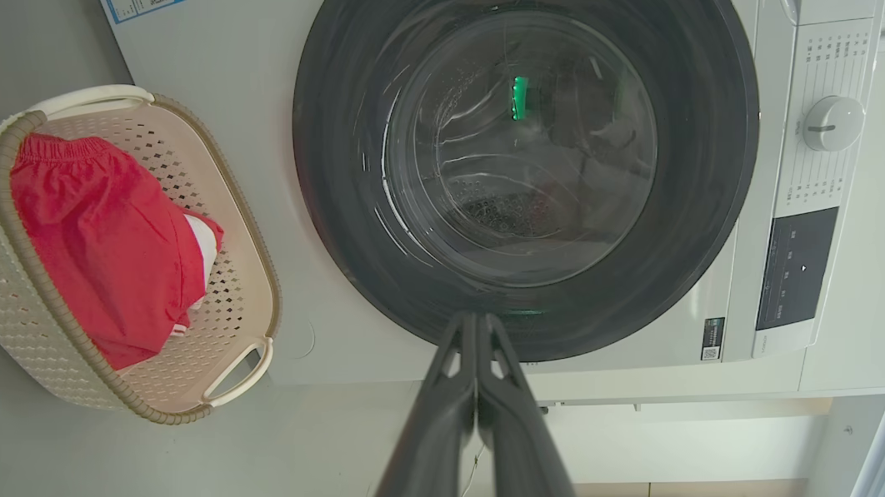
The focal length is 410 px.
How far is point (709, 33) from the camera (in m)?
0.340
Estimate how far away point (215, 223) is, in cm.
43.3
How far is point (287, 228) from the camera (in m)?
0.490
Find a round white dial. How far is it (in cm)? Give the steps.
Pixel: (832, 122)
Endpoints: (804, 120), (862, 127)
Span in pixels = √((862 − 804)² + (127 − 120)²) = 58 px
True span ≈ 5.2 cm
Distance = focal length × true span / span in pixels = 410 × 5.2 / 58 = 36.8 cm
